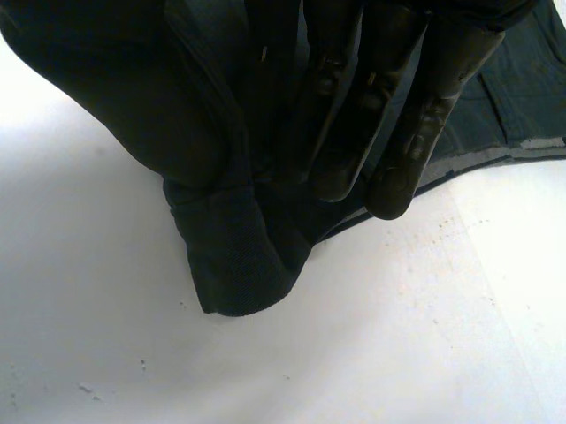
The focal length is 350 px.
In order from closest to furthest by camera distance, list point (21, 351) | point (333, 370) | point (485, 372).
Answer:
point (21, 351) → point (333, 370) → point (485, 372)

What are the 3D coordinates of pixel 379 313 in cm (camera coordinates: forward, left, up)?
(16.3, -4.7, -4.9)

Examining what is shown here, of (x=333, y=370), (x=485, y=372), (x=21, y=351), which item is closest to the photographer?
(x=21, y=351)

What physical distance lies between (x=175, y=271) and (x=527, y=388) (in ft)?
0.69

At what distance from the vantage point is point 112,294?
0.377ft

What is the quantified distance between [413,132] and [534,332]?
18.3 cm

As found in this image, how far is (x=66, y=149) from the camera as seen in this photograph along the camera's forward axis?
0.12 meters

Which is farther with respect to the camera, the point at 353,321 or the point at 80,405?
the point at 353,321

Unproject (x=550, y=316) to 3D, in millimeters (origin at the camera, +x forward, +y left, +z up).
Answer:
(224, -176, -70)

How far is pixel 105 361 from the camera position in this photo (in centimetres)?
11.0

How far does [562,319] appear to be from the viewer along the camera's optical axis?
230mm

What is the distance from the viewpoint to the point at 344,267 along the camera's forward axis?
0.16 m

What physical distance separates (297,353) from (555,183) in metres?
0.27

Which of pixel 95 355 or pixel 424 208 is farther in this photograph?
pixel 424 208

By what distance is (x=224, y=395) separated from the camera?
4.82 inches

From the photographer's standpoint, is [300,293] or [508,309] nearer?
[300,293]

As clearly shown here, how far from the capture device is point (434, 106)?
0.356 feet

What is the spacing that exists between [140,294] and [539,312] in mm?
239

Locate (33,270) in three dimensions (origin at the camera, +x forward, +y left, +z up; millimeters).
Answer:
(107, 77, -19)

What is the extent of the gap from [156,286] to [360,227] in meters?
0.10

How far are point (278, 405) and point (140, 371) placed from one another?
0.172ft

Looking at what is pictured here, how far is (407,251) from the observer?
0.589ft

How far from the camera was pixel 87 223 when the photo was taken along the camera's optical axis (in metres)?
0.12
